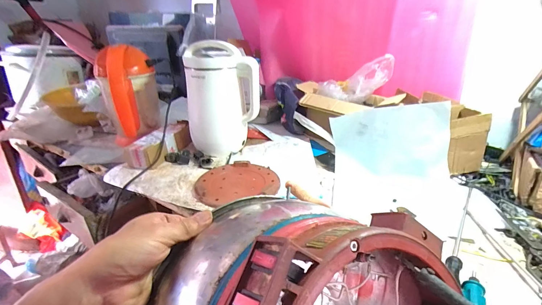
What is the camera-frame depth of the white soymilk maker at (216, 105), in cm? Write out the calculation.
Edge pixels: (213, 40), (225, 156)
Actual span parallel to the image plane: about 34.3 cm
Apparent span = sqrt((225 - 213)^2 + (156 - 40)^2) = 117 px
Focal length: about 280 px
Depth = focal length * actual span / apparent span = 280 * 34.3 / 117 = 82.1 cm
